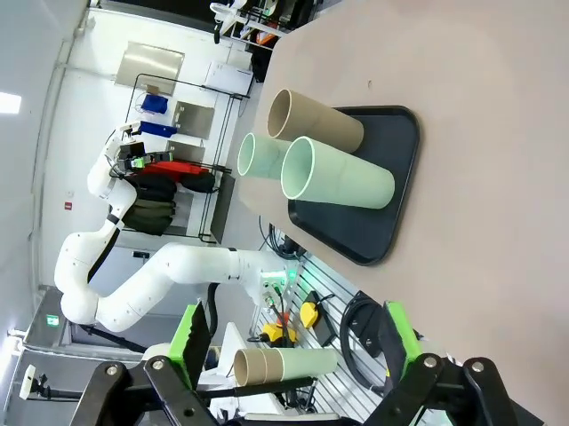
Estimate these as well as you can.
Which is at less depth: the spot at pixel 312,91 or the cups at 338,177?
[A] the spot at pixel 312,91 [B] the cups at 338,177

B

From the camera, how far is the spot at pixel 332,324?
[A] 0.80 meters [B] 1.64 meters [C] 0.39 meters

A

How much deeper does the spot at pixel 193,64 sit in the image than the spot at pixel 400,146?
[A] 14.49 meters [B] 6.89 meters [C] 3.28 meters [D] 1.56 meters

C

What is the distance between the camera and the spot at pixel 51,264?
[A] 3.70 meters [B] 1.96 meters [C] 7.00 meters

A

